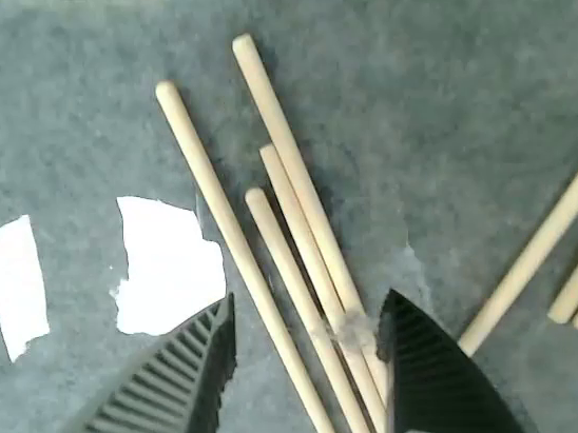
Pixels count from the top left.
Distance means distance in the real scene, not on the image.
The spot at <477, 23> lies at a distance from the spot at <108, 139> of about 11 cm.
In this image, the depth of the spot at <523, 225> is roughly 15 cm.
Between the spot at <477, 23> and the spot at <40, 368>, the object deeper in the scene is the spot at <40, 368>.
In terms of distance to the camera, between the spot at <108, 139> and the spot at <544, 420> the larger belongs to the spot at <544, 420>.
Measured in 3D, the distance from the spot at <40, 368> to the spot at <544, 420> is 18 cm.
